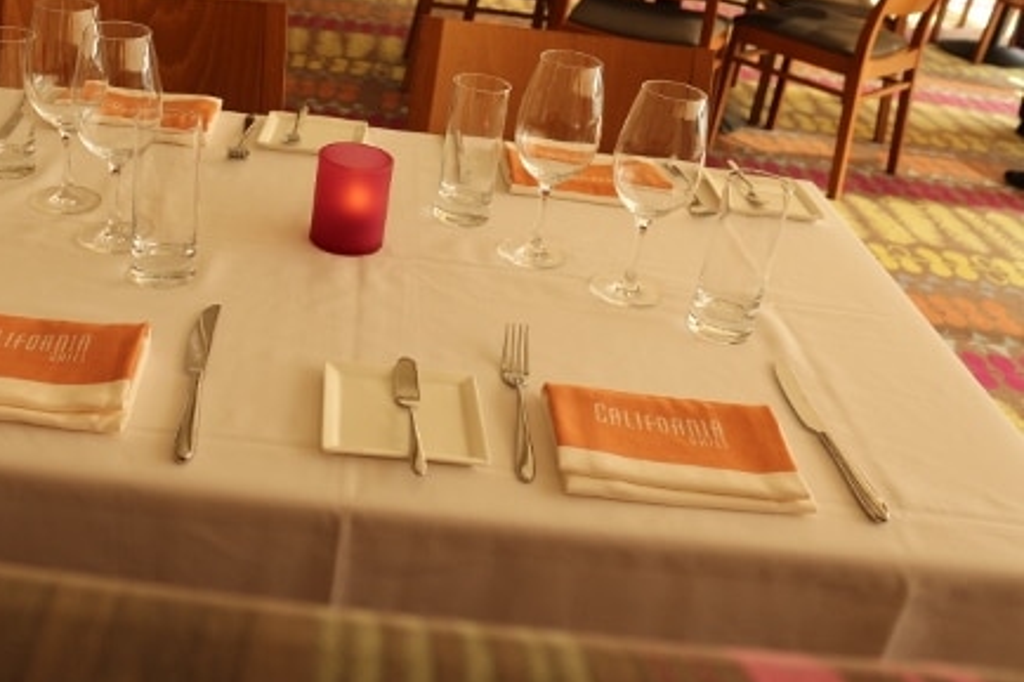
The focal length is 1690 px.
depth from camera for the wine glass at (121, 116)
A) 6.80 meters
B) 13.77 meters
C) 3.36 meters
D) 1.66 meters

D)

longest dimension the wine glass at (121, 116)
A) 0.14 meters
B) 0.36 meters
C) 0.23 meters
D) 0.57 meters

C)

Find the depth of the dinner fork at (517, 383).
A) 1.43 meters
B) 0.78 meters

A)

